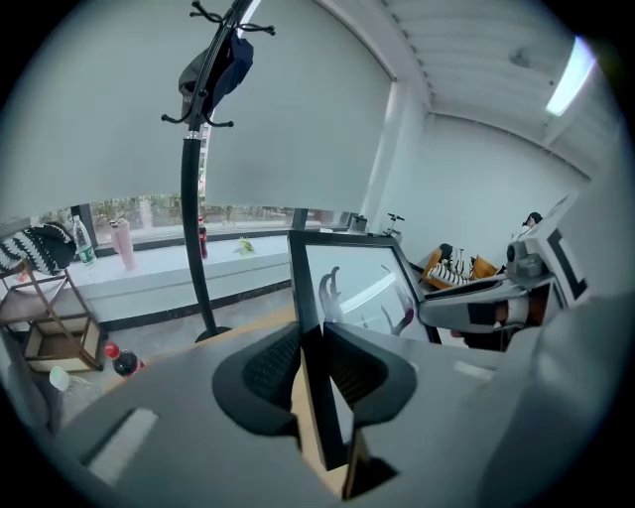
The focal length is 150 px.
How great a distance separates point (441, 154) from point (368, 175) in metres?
1.466

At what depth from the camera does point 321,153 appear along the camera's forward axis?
44.45 inches

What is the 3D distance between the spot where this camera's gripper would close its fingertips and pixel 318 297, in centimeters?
2.2

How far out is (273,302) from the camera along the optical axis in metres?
1.146

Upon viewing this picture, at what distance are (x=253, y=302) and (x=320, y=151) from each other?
1340 millimetres

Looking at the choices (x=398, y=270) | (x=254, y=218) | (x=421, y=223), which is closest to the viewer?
(x=398, y=270)

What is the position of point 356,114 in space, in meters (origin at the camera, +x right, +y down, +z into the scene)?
(0.411, -1.325, 1.126)

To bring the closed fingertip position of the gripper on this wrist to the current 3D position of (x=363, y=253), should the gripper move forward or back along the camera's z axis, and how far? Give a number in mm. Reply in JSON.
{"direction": "forward", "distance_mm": 53}

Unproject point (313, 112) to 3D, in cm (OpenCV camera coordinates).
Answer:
(-0.9, -105.0, 89.6)

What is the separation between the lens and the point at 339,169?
4.381 feet

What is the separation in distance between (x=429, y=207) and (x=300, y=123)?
2.269m

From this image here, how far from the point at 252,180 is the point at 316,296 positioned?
101.5cm

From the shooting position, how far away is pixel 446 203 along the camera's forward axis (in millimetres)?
1814

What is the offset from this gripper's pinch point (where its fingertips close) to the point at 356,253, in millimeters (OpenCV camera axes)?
(38, -51, 49)

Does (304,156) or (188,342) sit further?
(304,156)

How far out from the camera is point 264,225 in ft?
4.353

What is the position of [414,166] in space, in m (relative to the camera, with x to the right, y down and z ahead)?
(1.607, -1.366, 1.959)

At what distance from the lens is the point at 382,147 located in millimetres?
1535

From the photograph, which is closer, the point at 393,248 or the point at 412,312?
the point at 412,312

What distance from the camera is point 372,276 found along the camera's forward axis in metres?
0.150

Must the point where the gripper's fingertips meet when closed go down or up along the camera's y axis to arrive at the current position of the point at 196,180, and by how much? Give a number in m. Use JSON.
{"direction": "up", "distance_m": 0.260}

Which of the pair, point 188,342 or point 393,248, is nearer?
point 393,248

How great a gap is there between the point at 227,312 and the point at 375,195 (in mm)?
1947

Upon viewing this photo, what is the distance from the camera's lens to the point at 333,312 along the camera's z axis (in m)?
0.124

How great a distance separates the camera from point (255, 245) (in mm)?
1088

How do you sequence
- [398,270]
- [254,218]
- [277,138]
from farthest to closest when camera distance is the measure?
[254,218]
[277,138]
[398,270]

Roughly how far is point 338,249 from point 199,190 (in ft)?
3.197
